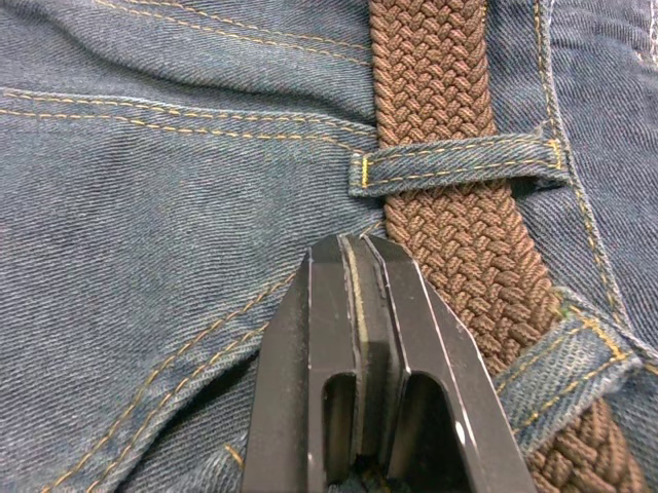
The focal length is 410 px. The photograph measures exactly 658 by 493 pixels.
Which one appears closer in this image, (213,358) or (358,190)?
(213,358)

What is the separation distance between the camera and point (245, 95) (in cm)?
11.4

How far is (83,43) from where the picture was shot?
0.12 m

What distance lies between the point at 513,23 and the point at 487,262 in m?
0.07

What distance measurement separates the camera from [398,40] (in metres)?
0.12

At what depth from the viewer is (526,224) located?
98 mm

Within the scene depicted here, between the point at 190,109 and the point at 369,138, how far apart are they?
0.05 m

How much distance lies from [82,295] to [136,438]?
35mm

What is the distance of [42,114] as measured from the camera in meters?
0.11

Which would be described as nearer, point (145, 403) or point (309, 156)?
point (145, 403)

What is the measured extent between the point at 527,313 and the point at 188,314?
2.84 inches

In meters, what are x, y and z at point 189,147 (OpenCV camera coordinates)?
(-0.036, -0.026, 0.107)

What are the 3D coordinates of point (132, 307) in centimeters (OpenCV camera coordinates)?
(-4.4, 1.4, 9.0)

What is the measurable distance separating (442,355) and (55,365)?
78 millimetres

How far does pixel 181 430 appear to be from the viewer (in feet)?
0.26

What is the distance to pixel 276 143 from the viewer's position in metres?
0.11

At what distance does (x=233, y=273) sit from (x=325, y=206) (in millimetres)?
28

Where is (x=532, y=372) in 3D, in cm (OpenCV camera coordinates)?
(3.8, 2.4, 7.4)

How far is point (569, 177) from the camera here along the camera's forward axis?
0.10 m

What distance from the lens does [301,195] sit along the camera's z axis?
0.10m

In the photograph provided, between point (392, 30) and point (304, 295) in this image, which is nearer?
point (304, 295)
